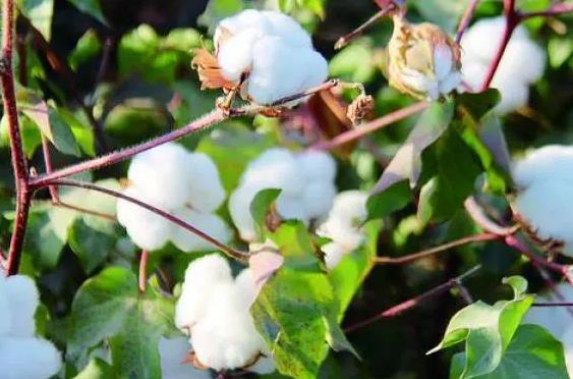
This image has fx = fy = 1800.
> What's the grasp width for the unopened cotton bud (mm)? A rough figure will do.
approximately 43 mm
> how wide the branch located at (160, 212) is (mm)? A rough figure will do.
approximately 3 mm
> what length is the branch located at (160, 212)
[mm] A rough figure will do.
approximately 116 mm
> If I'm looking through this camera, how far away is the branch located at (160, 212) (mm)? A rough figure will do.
approximately 999 mm
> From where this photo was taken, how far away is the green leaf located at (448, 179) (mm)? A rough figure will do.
approximately 1090 mm
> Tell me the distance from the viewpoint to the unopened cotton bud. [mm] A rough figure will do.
approximately 1024 mm
